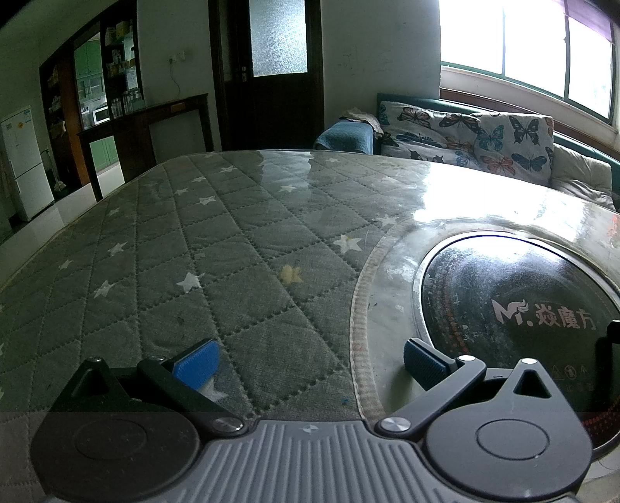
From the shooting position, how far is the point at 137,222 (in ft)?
0.983

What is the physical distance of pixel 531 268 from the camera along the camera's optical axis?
8.57 inches

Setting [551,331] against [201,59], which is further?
[201,59]

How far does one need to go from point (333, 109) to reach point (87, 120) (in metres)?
3.994

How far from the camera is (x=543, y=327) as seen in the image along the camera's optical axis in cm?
16.3

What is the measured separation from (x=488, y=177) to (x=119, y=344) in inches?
21.18

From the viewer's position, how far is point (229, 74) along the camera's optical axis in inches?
73.42

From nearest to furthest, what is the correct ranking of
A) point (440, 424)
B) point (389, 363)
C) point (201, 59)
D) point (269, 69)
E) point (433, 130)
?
point (440, 424) < point (389, 363) < point (433, 130) < point (201, 59) < point (269, 69)

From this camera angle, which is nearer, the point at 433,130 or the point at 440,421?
the point at 440,421

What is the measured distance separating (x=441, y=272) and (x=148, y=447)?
0.724ft

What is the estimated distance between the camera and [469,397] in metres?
0.081

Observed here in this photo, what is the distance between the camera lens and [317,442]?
59 millimetres

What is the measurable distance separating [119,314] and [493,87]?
2.803 m

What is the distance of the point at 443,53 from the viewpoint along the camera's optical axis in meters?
1.773

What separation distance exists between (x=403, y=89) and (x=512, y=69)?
134.1cm

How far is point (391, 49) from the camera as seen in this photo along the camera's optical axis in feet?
4.617

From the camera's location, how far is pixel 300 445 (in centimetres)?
5.8

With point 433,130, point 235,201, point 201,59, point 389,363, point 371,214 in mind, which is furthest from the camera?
point 201,59

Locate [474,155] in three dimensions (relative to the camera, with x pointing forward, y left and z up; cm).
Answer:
(139.4, -93.9, 68.1)

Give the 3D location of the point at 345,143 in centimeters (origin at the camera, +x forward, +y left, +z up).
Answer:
(111.0, -13.4, 53.6)

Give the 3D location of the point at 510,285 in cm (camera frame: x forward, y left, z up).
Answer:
(20.0, -16.4, -1.1)

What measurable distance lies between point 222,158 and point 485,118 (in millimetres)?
1595
